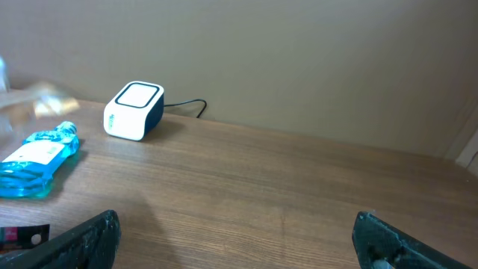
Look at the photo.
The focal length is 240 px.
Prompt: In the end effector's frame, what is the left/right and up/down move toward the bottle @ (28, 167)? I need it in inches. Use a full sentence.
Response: To line the gripper up with the bottle @ (28, 167) in its own frame, it should move 11.2 in left and 4.2 in down.

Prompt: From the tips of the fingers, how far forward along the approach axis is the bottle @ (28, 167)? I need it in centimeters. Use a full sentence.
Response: Moving straight along its axis, the tool tip reaches the level of the bottle @ (28, 167) after 20.3 cm.

